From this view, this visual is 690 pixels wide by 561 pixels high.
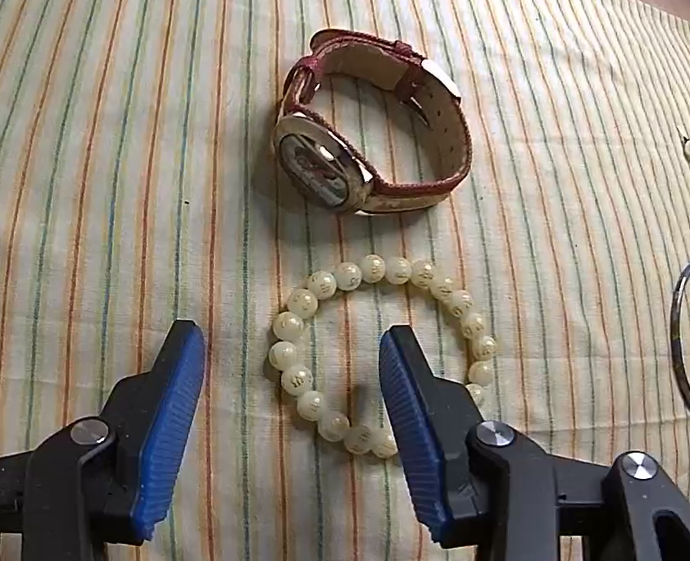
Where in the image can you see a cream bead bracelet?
(458, 303)

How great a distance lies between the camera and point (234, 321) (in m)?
0.127

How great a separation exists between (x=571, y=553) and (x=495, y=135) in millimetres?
146

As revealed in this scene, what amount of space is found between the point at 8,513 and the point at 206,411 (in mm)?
61

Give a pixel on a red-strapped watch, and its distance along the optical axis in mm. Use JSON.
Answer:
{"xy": [368, 126], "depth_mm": 156}

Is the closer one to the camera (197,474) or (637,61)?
(197,474)

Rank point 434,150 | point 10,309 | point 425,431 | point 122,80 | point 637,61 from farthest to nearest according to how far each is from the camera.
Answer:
point 637,61
point 434,150
point 122,80
point 10,309
point 425,431

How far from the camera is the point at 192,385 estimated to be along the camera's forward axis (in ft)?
0.357

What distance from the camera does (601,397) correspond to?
0.504ft

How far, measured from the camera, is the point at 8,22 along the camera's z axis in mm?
125

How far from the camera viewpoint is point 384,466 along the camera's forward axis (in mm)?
129

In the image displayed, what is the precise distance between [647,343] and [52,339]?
0.640ft

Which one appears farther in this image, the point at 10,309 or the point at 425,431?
the point at 10,309

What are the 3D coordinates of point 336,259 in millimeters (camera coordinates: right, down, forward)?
(-2, -6, 140)

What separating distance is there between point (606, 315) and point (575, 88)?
0.098 meters

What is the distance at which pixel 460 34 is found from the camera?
7.05 inches

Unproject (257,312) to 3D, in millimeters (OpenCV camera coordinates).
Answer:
(-22, 8, 130)

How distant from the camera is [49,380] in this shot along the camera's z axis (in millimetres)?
109

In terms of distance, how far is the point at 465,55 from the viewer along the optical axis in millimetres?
176
